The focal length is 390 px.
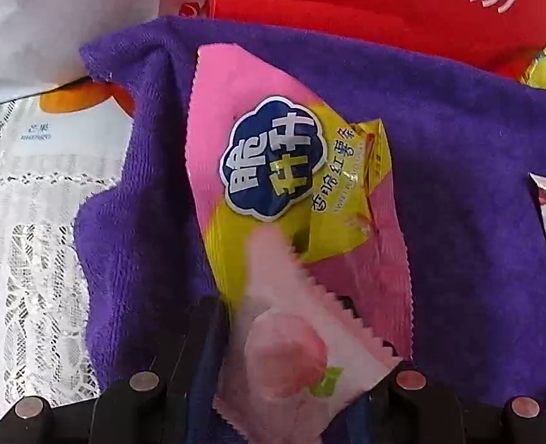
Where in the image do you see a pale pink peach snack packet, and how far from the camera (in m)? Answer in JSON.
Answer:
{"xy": [289, 370], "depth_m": 0.095}

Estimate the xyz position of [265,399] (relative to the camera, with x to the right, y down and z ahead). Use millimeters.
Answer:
(-2, 46, 94)

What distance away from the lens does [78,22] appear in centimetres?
13.9

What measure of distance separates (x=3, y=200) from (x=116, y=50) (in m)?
0.085

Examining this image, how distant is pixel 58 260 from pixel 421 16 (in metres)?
0.210

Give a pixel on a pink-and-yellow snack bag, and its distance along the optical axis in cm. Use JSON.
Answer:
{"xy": [296, 174], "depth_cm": 11.0}

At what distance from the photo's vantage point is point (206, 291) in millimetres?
138

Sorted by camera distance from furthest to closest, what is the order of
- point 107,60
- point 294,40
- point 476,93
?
point 476,93 > point 294,40 > point 107,60

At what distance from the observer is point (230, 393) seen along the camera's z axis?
0.100m

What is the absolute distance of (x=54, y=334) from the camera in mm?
129

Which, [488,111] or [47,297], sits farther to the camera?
[488,111]

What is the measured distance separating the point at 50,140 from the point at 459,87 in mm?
223

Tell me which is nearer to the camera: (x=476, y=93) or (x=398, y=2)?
(x=398, y=2)

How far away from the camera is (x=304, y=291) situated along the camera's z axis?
0.104m

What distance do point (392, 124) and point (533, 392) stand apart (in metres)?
0.164

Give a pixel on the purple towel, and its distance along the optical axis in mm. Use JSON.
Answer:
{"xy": [473, 149], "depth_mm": 207}

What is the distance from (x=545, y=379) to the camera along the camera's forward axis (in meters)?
0.157

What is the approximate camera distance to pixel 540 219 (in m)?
0.200

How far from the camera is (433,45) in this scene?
19.2 cm

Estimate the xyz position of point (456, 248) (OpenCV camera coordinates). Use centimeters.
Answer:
(9.2, 1.4, 17.9)
